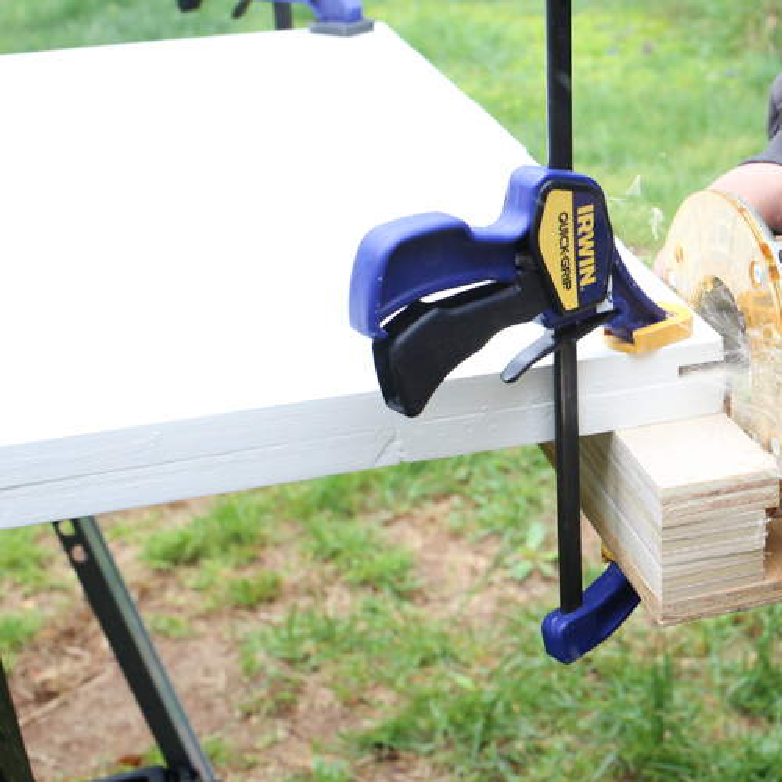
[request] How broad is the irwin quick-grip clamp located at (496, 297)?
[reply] 17.1cm
